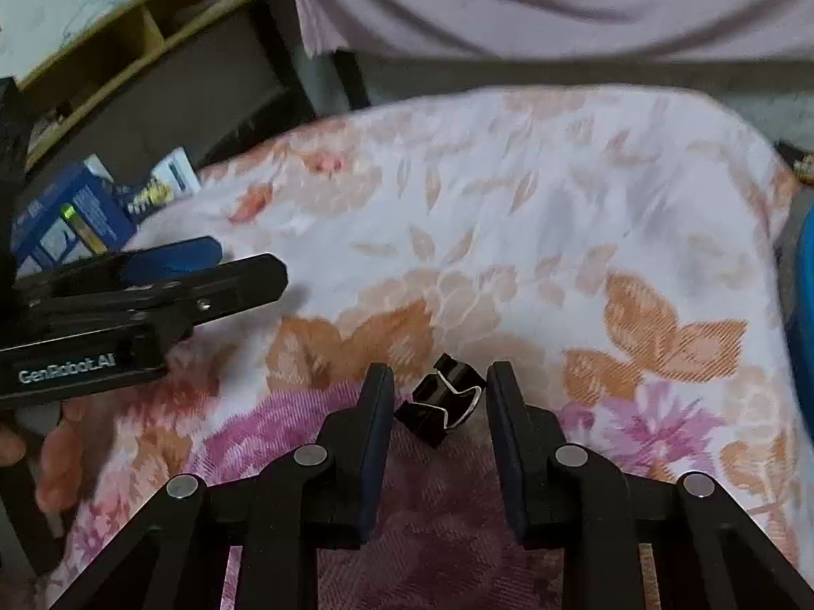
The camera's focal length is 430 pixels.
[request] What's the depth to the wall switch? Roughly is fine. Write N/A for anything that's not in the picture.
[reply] N/A
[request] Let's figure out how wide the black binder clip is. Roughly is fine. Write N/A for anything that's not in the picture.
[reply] 2 centimetres.
